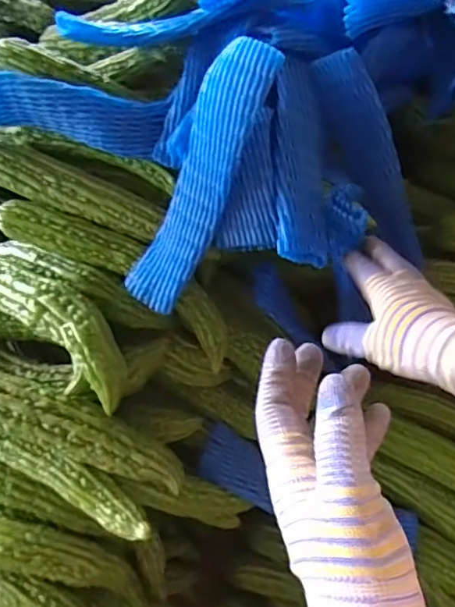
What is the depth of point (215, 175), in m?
0.429
